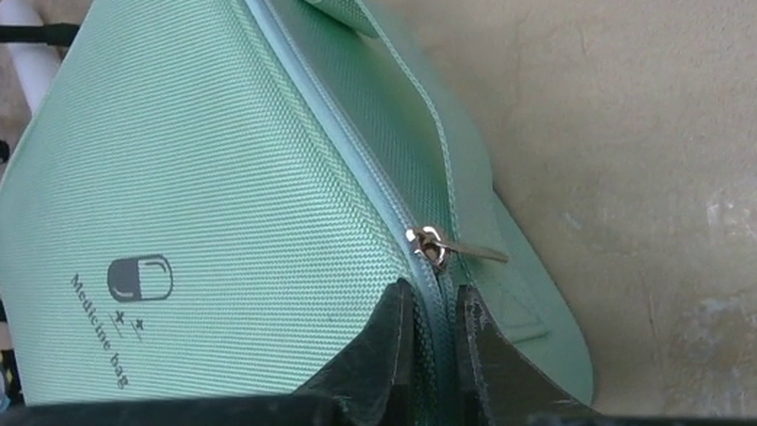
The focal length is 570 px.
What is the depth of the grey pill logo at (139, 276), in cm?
19.9
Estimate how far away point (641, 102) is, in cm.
20.2
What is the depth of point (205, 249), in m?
0.181
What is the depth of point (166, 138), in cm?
19.3
